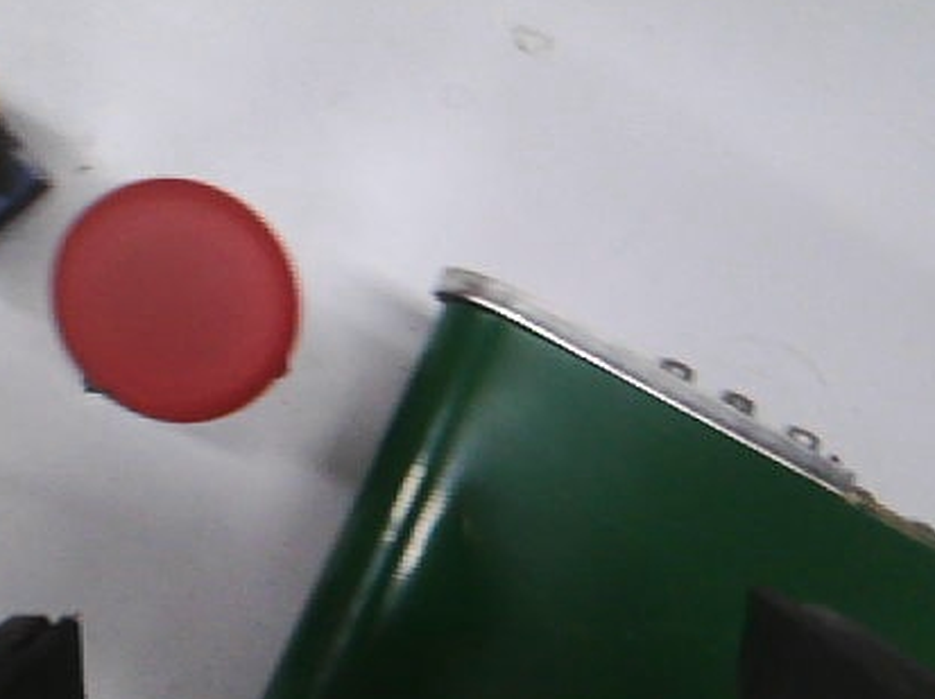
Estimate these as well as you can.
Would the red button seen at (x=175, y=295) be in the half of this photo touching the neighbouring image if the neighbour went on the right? No
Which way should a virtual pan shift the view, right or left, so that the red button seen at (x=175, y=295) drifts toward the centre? Left
